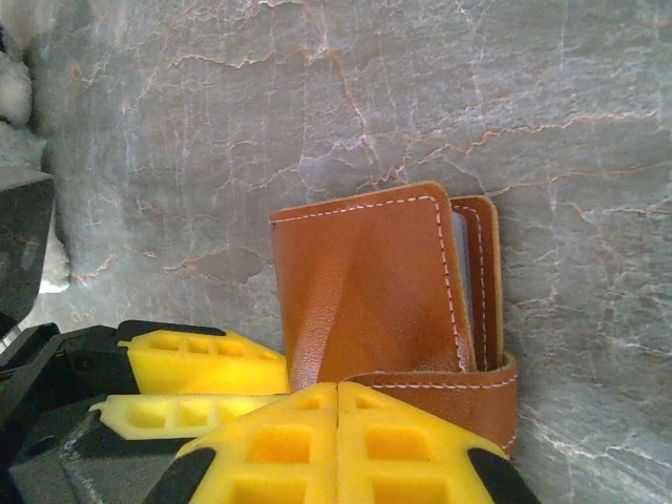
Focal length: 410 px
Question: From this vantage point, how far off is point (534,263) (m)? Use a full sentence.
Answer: The estimated depth of point (534,263) from the camera is 0.105 meters.

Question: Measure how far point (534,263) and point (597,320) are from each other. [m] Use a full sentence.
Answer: The straight-line distance between point (534,263) and point (597,320) is 0.019 meters.

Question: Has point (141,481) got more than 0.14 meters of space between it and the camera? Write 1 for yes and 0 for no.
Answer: 0

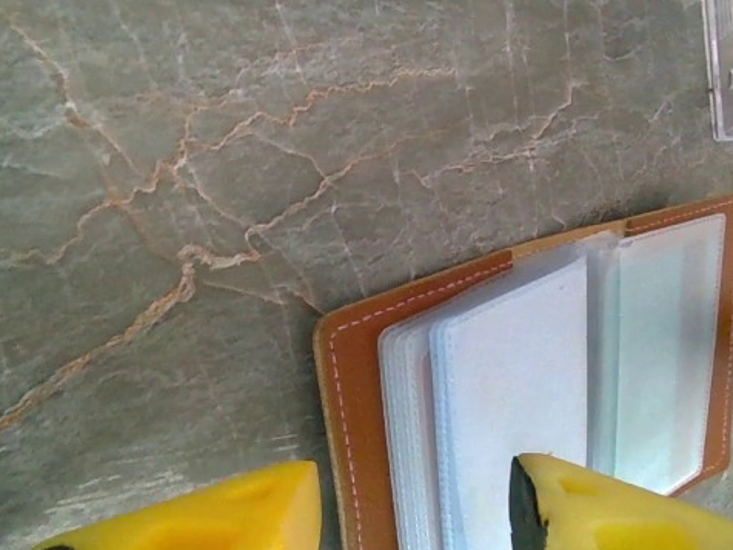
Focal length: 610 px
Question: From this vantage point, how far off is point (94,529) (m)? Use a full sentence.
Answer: The estimated depth of point (94,529) from the camera is 0.073 meters.

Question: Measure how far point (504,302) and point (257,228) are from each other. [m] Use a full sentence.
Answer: The straight-line distance between point (504,302) and point (257,228) is 0.054 meters.

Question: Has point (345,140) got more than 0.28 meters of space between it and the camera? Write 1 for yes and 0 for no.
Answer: 0

